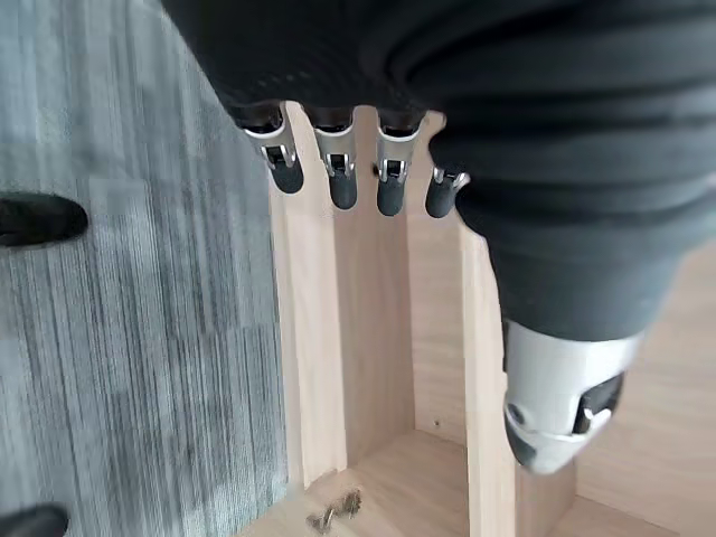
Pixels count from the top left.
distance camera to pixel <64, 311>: 500 millimeters
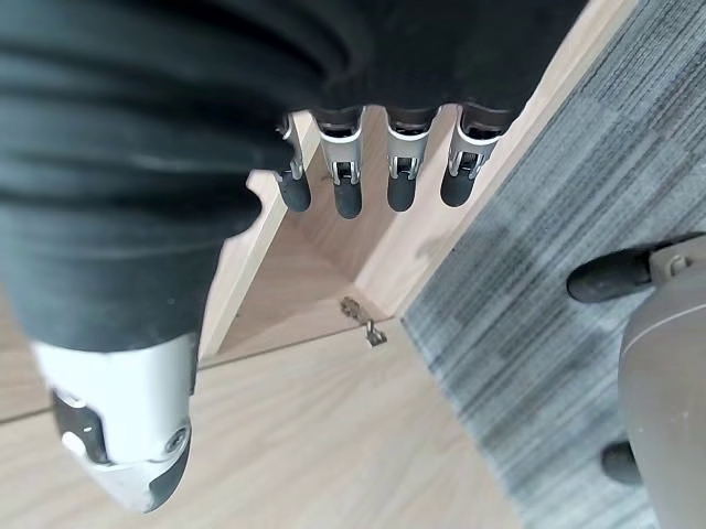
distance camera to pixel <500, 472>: 640 millimeters
